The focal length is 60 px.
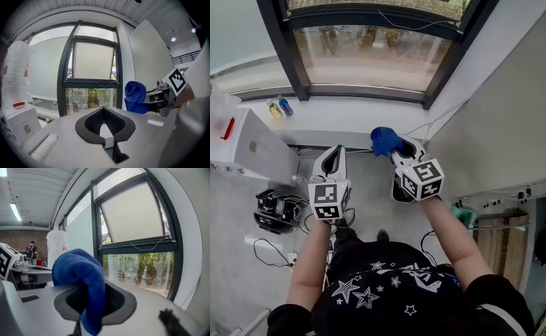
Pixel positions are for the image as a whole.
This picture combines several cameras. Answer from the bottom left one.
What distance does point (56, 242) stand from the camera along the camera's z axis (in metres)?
0.583

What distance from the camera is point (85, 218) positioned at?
110.5 centimetres

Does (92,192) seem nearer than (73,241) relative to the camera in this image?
Yes

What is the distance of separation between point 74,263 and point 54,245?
0.744 m

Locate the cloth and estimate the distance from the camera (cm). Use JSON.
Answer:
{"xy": [79, 270], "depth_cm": 7.5}

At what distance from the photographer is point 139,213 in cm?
57.6

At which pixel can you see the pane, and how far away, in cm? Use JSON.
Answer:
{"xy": [141, 262], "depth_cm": 68.7}

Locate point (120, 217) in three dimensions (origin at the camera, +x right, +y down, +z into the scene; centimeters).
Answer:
(20.6, -43.1, 71.7)

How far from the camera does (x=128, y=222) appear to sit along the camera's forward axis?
0.667 metres

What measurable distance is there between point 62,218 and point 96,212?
2.258 meters

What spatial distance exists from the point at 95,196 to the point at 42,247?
3684 millimetres

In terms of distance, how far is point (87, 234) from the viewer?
1.077m

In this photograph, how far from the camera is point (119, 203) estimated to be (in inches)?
27.13

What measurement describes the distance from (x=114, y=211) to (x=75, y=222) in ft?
3.822

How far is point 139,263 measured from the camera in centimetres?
70.0

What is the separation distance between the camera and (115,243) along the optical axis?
0.706 m

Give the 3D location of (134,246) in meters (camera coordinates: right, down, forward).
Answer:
(0.291, -0.052, 0.586)

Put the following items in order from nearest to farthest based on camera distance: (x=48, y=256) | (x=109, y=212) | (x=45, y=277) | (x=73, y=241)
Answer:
(x=45, y=277), (x=48, y=256), (x=109, y=212), (x=73, y=241)

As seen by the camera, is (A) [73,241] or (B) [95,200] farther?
(A) [73,241]
